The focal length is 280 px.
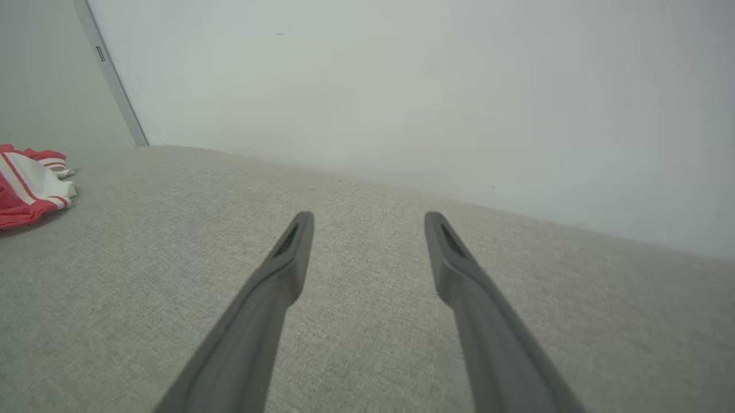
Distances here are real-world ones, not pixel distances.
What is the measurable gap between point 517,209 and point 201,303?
0.430m

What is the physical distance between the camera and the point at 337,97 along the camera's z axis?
1.576 feet

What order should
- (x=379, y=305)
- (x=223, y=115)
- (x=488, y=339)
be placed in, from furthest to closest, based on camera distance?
(x=223, y=115) > (x=379, y=305) > (x=488, y=339)

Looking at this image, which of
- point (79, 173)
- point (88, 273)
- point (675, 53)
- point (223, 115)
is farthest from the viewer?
point (223, 115)

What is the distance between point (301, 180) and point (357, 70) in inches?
8.47

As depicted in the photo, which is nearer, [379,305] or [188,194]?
[379,305]

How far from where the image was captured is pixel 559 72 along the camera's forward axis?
331 millimetres

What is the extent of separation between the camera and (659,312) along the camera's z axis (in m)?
0.173

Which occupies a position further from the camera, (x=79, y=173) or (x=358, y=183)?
(x=79, y=173)

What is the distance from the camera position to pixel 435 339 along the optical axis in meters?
0.162

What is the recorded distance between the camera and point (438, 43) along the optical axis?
374mm

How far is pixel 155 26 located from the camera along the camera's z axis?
59.5cm

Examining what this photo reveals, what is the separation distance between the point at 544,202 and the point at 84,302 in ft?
1.705

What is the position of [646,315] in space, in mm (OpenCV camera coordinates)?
(180, 72, 171)

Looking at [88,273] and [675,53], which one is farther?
[675,53]

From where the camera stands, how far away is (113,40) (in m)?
0.685

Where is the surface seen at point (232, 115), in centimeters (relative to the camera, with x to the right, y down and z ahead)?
(-29.8, -19.5, 62.1)

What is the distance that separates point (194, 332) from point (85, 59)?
91.4 centimetres

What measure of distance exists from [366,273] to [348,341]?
5.4 cm

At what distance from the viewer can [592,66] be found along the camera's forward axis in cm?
31.3

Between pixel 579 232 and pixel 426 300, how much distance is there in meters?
0.180

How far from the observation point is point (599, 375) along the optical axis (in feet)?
0.463

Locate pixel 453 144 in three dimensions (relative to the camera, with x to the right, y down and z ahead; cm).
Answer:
(13.4, -9.0, 43.3)
